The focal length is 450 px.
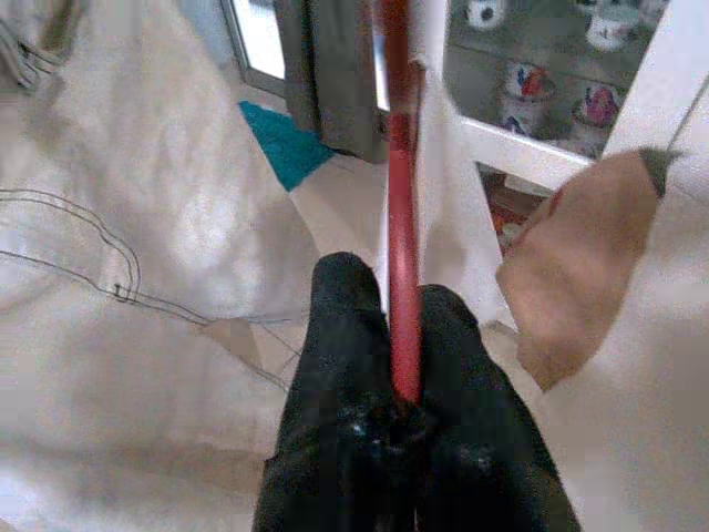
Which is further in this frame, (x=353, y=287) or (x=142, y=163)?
(x=142, y=163)

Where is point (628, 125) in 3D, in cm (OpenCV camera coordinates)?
(31.5, -15.9, 50.8)

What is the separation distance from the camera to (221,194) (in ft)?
1.222

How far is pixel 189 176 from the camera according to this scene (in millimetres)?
348

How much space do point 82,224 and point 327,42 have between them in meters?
0.941

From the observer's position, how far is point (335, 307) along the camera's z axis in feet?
0.252

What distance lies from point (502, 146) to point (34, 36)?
58.2 centimetres

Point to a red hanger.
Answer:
(398, 166)

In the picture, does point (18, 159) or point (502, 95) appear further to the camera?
point (502, 95)

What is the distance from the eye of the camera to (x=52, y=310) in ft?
0.822

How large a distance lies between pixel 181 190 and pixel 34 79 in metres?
0.117

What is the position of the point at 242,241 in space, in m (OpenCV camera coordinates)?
(-0.098, -0.020, 0.389)

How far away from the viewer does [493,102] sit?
0.667m

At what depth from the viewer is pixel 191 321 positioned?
0.360 meters

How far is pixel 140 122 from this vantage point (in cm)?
30.9

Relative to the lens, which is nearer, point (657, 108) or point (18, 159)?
point (18, 159)

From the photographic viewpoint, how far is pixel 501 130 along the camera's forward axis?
66.6cm

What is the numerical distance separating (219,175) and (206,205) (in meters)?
0.030
